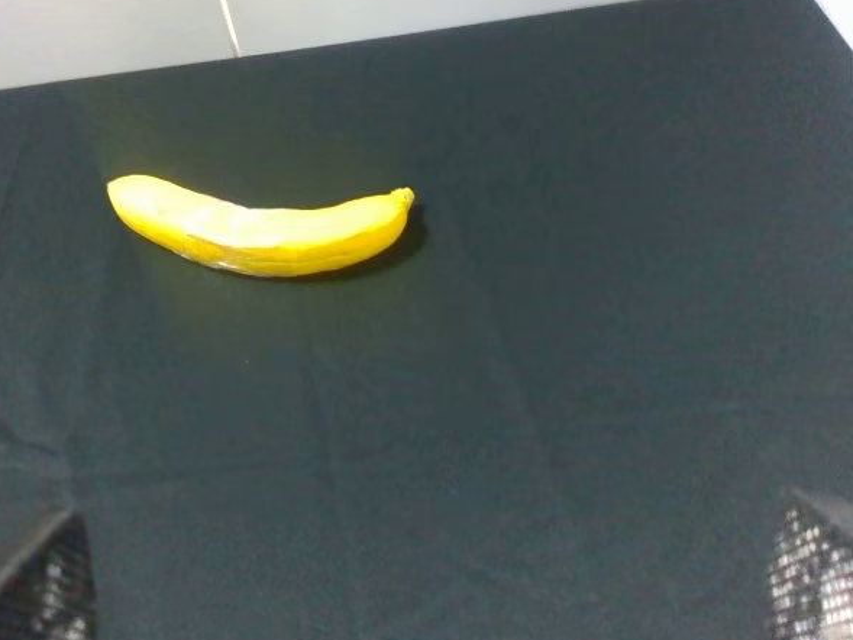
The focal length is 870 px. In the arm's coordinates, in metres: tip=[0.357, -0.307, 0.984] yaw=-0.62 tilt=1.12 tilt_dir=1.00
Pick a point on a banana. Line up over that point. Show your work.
Banana: pixel (261, 230)
Where the gripper would land: below the picture
Offset right in the picture: about -0.097 m
Offset up in the picture: about 0.310 m
Picture right, in the arm's axes = (cos(yaw), sin(yaw)) = (cos(-0.62), sin(-0.62)) = (0.814, -0.581)
Picture up, in the arm's axes = (-sin(yaw), cos(yaw)) = (0.581, 0.814)
Move = offset right * picture right + offset up * picture up = -0.097 * (0.814, -0.581) + 0.310 * (0.581, 0.814) = (0.101, 0.309) m
Target = tip + move = (0.357, -0.307) + (0.101, 0.309) = (0.458, 0.002) m
Distance to move = sqrt(0.101^2 + 0.309^2) = 0.325 m
Already lined up (within 0.02 m)? 0.325 >= 0.02, so no
